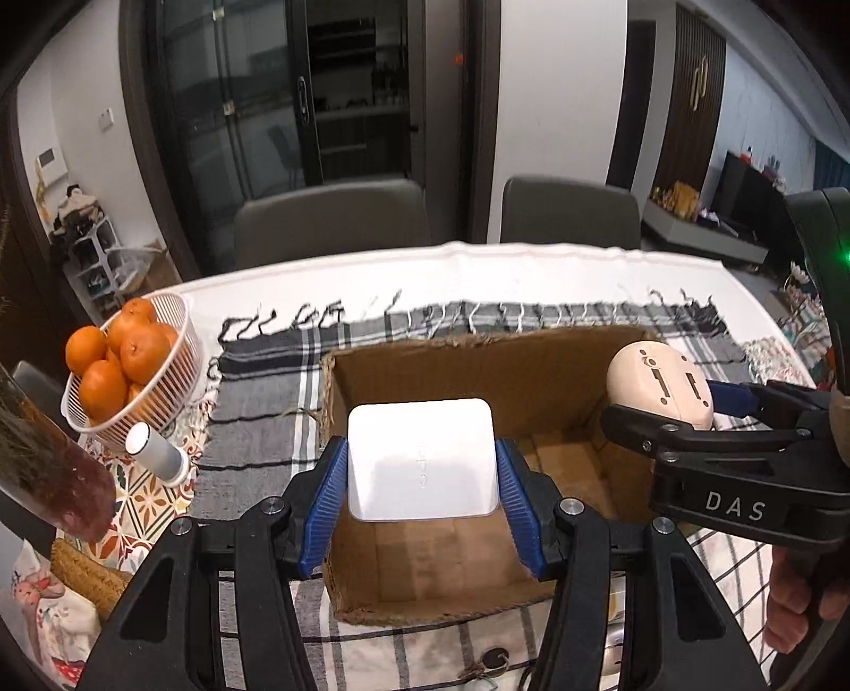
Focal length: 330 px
**Question:** Determine the physical width of the flat white box seen at (423, 460). Round it.
**Answer:** 2 inches

**Question:** Tell me the distance between the small white cylinder seen at (157, 449) and the open cardboard box seen at (468, 367). Round it.
**Answer:** 12 inches

